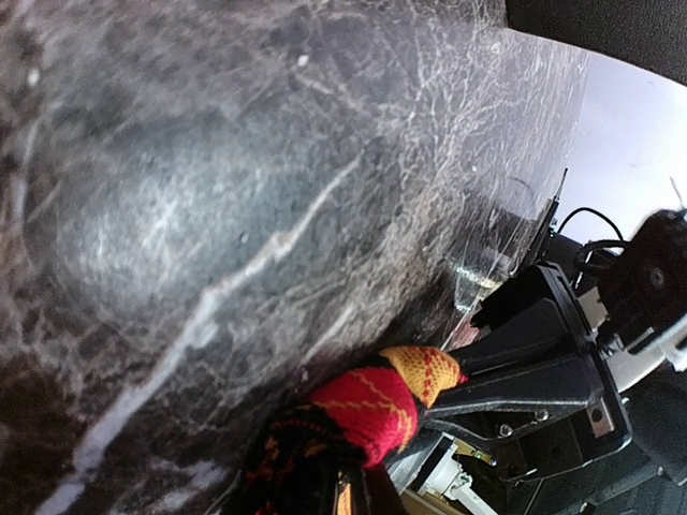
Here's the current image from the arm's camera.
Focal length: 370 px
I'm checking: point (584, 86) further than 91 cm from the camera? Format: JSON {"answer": false}
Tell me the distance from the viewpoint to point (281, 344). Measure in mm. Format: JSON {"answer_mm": 67}
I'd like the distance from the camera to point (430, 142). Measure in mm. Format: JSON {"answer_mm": 81}
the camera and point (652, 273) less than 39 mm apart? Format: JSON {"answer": false}
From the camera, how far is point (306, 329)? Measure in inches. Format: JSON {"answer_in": 2.8}
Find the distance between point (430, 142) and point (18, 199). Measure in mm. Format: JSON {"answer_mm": 79}
